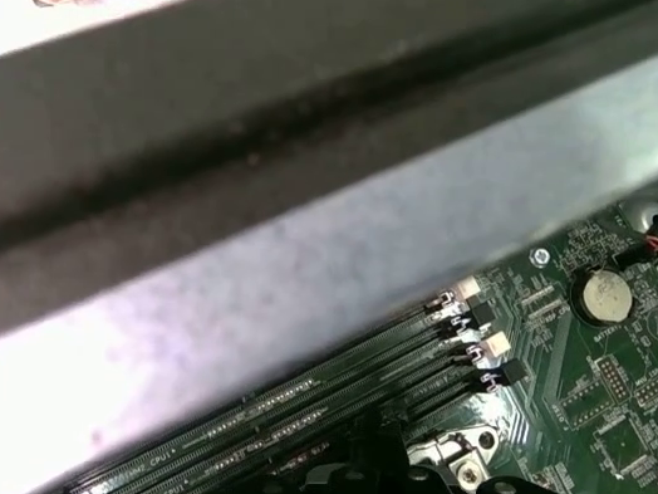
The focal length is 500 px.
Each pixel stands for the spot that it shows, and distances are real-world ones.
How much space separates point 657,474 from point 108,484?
18.7 cm

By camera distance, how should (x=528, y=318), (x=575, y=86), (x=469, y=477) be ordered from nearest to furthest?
(x=575, y=86)
(x=469, y=477)
(x=528, y=318)

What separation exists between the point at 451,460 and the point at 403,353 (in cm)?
3.8

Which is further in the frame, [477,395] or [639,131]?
[477,395]

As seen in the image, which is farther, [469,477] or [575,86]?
[469,477]

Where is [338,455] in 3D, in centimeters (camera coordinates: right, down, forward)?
(0.3, 6.8, 16.2)

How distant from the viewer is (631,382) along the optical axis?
18.1 centimetres

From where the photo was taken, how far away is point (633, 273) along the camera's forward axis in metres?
0.193

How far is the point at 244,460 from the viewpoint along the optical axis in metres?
0.159

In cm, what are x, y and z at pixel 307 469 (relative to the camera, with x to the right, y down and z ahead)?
(-0.7, 7.2, 16.0)

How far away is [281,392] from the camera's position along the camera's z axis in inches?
6.48

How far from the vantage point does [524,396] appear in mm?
175

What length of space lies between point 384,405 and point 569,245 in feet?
0.314

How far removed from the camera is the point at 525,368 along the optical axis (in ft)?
0.583

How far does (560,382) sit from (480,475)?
0.046 metres

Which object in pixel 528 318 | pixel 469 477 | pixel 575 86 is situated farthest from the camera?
pixel 528 318

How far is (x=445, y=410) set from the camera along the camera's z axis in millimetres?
170

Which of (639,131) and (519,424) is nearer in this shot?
(639,131)

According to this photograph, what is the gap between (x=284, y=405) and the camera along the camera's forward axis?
0.164 m

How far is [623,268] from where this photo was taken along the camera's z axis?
19.0 centimetres

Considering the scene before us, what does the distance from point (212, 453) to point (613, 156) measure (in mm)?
157

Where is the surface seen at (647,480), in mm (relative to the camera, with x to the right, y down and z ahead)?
(114, 84, 173)

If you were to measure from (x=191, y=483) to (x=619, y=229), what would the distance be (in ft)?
0.602
